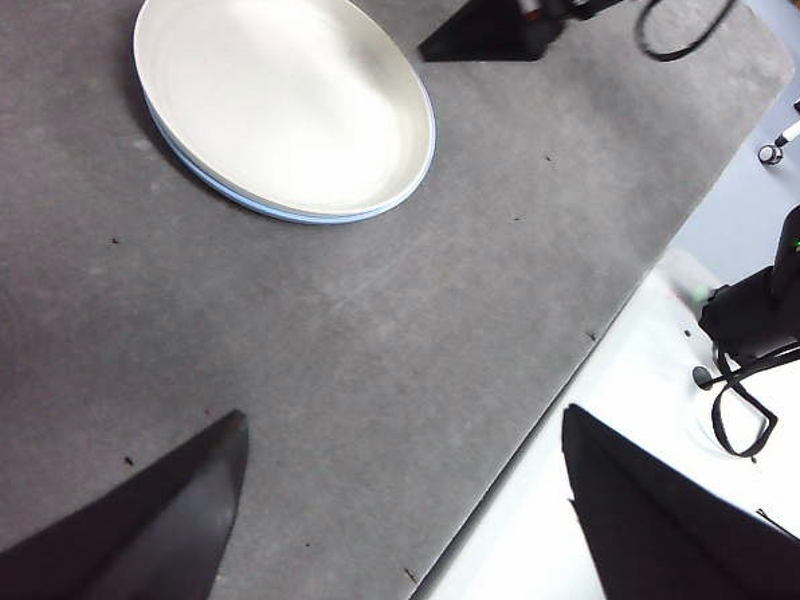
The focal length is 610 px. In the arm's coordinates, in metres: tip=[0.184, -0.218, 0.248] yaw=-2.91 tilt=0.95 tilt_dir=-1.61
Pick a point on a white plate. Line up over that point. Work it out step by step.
White plate: pixel (279, 89)
Spot straight below the gripper: (250, 561)
Error right in the image ≈ -0.023 m (measured parallel to the ground, though from here the point appears right of the landing spot)
Error up in the image ≈ 0.304 m
Image right, in the arm's axes = (cos(yaw), sin(yaw)) = (cos(-2.91), sin(-2.91)) = (-0.973, -0.230)
Image up, in the arm's axes = (-sin(yaw), cos(yaw)) = (0.230, -0.973)
Move = error right · image right + error up · image up = -0.023 · (-0.973, -0.230) + 0.304 · (0.230, -0.973) = (0.092, -0.291) m
New position = tip + move = (0.184, -0.218) + (0.092, -0.291) = (0.276, -0.509) m
Distance to move = √(0.092² + (-0.291)²) = 0.305 m
Lined up already (within 0.02 m)? 0.305 ≥ 0.02, so no
